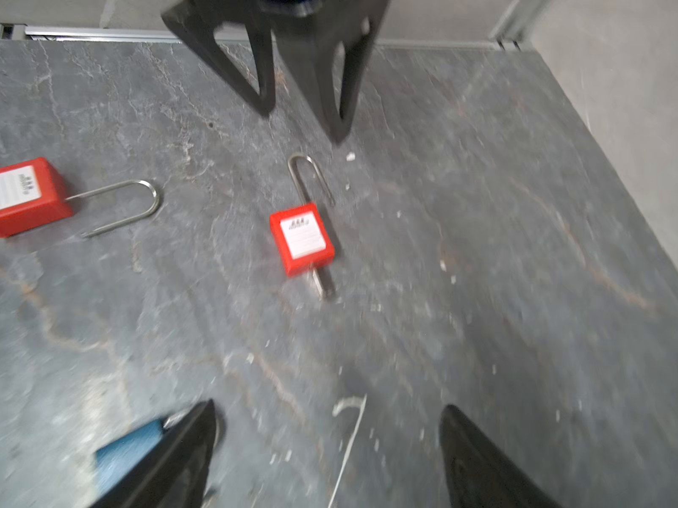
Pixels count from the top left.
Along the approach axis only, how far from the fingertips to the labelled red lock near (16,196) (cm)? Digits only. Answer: 12.9
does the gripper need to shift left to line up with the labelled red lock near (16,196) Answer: Yes.
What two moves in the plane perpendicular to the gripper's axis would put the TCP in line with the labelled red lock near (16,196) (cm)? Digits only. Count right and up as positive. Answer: [-20.8, 3.3]
